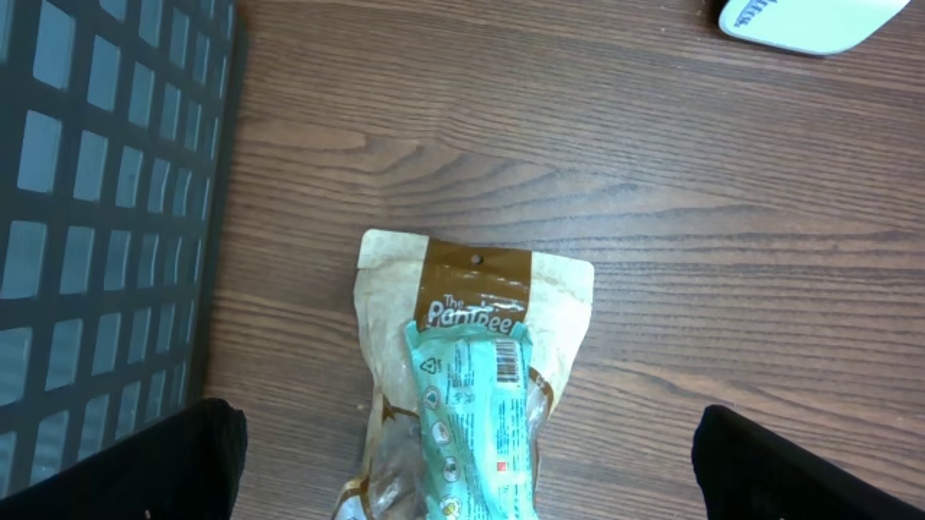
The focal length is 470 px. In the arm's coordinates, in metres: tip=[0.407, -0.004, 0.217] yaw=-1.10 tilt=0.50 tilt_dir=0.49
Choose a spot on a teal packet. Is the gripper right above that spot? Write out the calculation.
Teal packet: pixel (470, 361)
Where the gripper would land: (464, 331)
Error right in the picture ~ 0.004 m
Error up in the picture ~ -0.017 m
Picture right, in the arm's axes = (cos(yaw), sin(yaw)) = (cos(-1.10), sin(-1.10)) = (0.454, -0.891)
Picture up, in the arm's axes = (-sin(yaw), cos(yaw)) = (0.891, 0.454)
Move = error right * picture right + error up * picture up = 0.004 * (0.454, -0.891) + (-0.017) * (0.891, 0.454) = (-0.013, -0.011) m
Goal = tip + move = (0.407, -0.004) + (-0.013, -0.011) = (0.394, -0.015) m
Length of the move = sqrt((-0.013)**2 + (-0.011)**2) = 0.017 m
Lined up (within 0.02 m)? 0.017 < 0.02, so yes
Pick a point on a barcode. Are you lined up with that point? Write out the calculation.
Barcode: pixel (506, 345)
Where the gripper would land: (464, 331)
Error right in the picture ~ 0.025 m
Error up in the picture ~ -0.008 m
Picture right, in the arm's axes = (cos(yaw), sin(yaw)) = (cos(-1.10), sin(-1.10)) = (0.454, -0.891)
Picture up, in the arm's axes = (-sin(yaw), cos(yaw)) = (0.891, 0.454)
Move = error right * picture right + error up * picture up = 0.025 * (0.454, -0.891) + (-0.008) * (0.891, 0.454) = (0.004, -0.026) m
Goal = tip + move = (0.407, -0.004) + (0.004, -0.026) = (0.411, -0.030) m
Length of the move = sqrt(0.004**2 + (-0.026)**2) = 0.026 m
Lined up (within 0.02 m)? 0.026 >= 0.02, so no
